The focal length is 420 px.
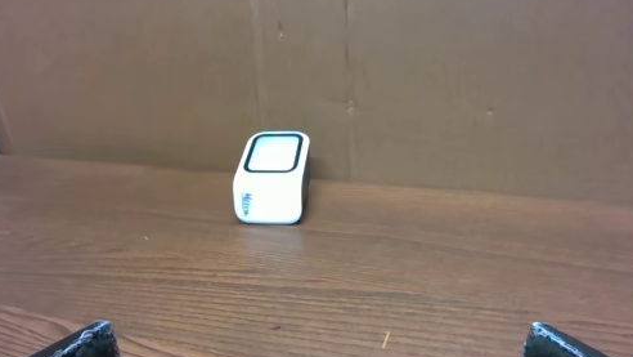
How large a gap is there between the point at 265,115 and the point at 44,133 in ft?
1.812

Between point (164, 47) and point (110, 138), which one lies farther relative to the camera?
point (110, 138)

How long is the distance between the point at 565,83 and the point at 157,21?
0.606 metres

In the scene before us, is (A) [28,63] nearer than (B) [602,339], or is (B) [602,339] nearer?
(B) [602,339]

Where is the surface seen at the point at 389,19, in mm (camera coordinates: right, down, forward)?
(97, -211, 563)

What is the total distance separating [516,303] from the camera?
37.7cm

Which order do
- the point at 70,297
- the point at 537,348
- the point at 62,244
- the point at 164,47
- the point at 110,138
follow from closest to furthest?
1. the point at 537,348
2. the point at 70,297
3. the point at 62,244
4. the point at 164,47
5. the point at 110,138

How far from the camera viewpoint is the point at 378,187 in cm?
63.3

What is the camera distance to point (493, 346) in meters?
0.332

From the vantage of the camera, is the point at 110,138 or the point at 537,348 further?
the point at 110,138

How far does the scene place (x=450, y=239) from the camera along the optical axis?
0.487 meters

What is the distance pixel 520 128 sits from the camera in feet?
1.835

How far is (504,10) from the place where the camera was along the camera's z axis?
0.516m

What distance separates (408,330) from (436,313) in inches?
1.42

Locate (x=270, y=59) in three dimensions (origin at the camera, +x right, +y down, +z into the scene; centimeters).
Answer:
(-6.9, -17.9, 63.8)

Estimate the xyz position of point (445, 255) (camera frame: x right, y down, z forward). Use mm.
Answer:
(142, 85, 456)

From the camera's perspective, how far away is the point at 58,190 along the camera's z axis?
0.696 m

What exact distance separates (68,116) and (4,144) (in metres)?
0.272

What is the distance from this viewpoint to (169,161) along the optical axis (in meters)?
0.787

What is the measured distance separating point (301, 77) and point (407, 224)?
272 mm

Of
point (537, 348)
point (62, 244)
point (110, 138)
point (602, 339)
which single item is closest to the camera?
point (537, 348)

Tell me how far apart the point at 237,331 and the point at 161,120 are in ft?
1.661

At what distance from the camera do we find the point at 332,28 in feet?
1.941
